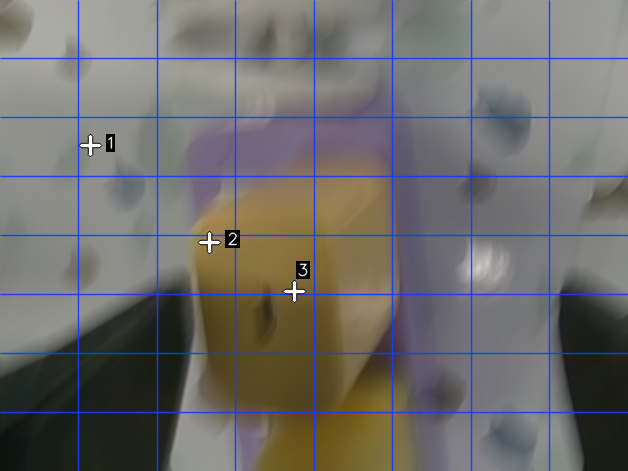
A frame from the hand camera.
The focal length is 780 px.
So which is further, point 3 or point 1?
point 1

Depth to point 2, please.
roughly 14.2 cm

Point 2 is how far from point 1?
roughly 10.1 cm

